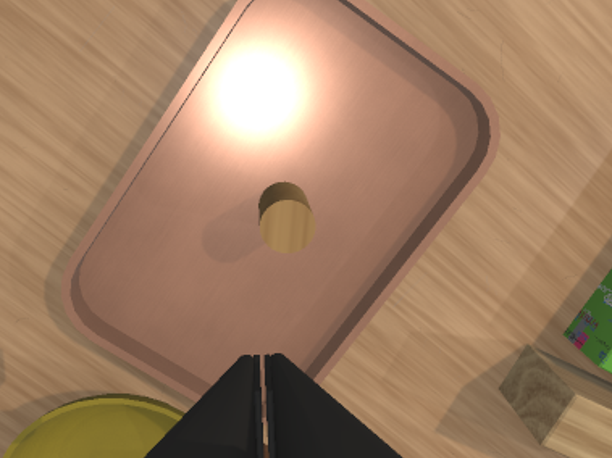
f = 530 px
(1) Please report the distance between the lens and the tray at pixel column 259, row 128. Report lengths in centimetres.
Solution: It's 25.3 cm away.
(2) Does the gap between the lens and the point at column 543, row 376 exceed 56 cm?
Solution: no
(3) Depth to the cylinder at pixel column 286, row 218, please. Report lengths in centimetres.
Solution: 23.3 cm.
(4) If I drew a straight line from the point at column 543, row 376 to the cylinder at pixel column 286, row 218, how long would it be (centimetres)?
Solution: I'd say 15.8 cm.
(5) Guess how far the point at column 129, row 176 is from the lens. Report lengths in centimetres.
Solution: The camera is 24.0 cm from the point at column 129, row 176.
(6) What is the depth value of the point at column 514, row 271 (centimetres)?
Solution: Depth: 29.4 cm.
